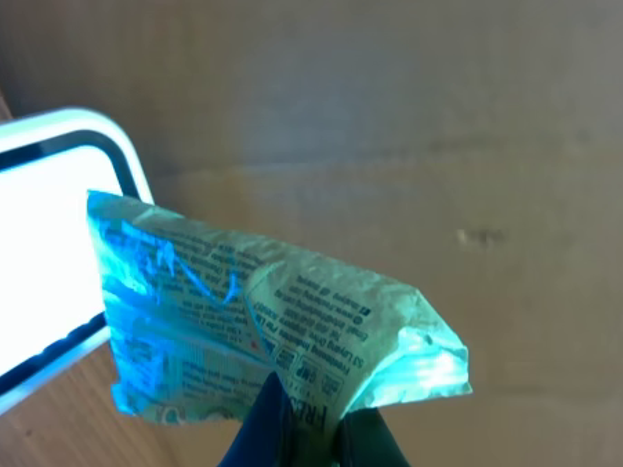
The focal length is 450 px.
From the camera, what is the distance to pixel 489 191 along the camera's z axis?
193 mm

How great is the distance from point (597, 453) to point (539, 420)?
1.51 inches

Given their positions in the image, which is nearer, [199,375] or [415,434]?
[199,375]

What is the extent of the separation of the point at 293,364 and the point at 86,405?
224mm

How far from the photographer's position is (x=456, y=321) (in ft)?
0.742

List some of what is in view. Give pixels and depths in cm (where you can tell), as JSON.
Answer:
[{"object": "brown cardboard wall", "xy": [513, 138], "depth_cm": 18.2}, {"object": "small crinkled plastic sachet", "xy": [263, 325]}]

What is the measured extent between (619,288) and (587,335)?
2.9cm

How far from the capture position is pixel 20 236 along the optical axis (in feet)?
0.472

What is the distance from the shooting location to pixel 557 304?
0.682ft

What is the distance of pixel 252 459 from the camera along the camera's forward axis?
2.39 inches

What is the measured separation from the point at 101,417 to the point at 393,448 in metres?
0.256

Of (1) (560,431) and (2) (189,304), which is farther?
(1) (560,431)

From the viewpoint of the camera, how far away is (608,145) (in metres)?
0.173

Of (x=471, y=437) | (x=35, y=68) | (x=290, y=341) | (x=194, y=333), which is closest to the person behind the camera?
(x=290, y=341)

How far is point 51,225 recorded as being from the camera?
15.1cm

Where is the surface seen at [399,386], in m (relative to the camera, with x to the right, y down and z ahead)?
(0.016, 0.028, 0.082)

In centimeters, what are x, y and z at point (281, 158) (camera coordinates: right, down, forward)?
(-1.4, -3.6, 21.3)

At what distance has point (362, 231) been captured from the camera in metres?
0.218
